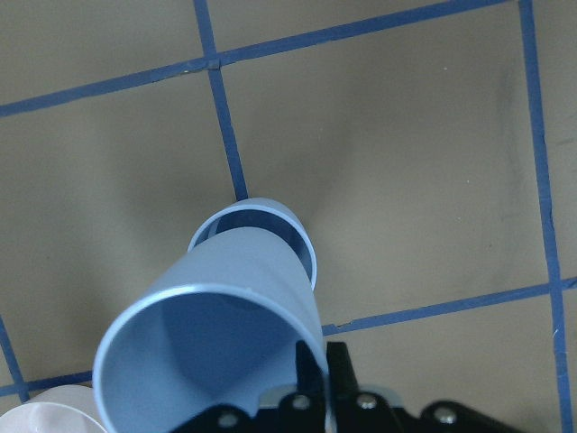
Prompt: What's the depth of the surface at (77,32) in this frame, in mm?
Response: 324 mm

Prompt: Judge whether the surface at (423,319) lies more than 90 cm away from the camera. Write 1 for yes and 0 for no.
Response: 0

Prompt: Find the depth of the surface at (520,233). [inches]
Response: 13.7 in

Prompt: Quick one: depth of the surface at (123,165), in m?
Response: 0.343 m

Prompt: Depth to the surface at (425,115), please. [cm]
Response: 33.1 cm

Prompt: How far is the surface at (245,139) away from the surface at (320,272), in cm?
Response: 12.8 cm

